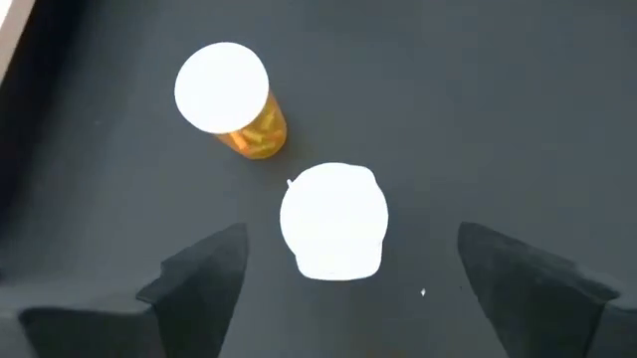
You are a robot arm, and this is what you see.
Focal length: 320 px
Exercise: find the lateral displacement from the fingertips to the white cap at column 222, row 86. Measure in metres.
0.059 m to the left

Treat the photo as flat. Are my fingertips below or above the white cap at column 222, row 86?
Below

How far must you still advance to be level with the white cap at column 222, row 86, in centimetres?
Around 6.8 cm

